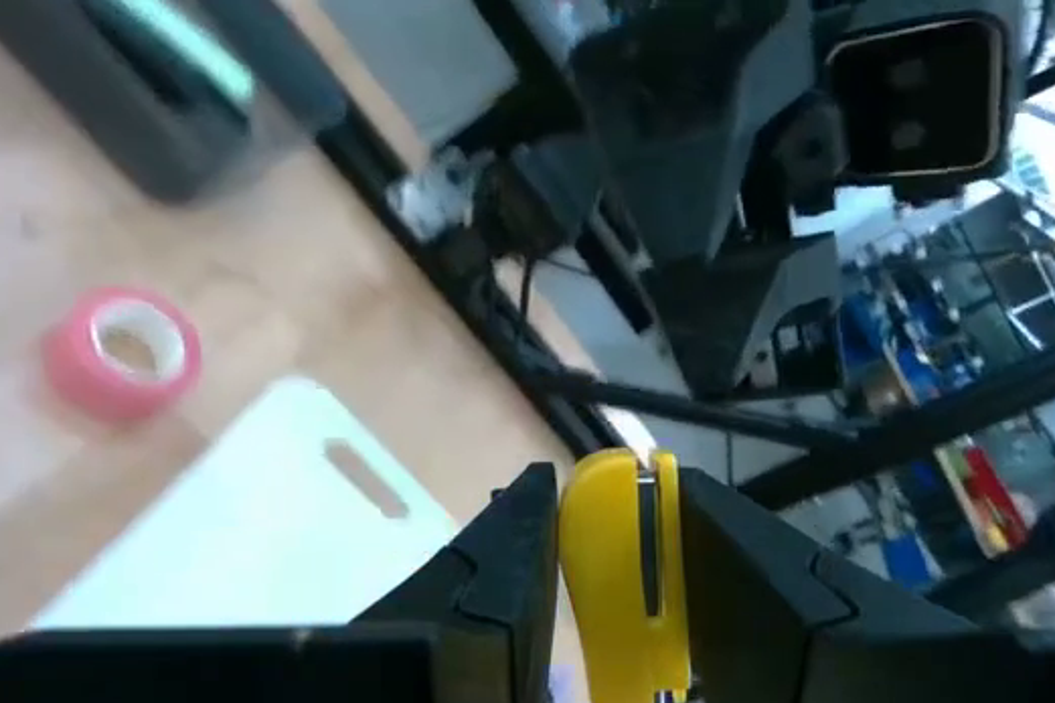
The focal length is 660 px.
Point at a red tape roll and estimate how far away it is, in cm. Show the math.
Pixel: (112, 385)
Edges: (75, 403), (172, 306)
Size in the image = √((172 − 75)² + (403 − 306)²) = 137 px
True size ≈ 6.4 cm
Distance = focal length × true size / size in the image = 660 × 6.4 / 137 = 30.8 cm
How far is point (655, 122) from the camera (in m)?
0.159
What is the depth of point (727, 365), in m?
0.157
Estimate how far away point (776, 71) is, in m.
0.161
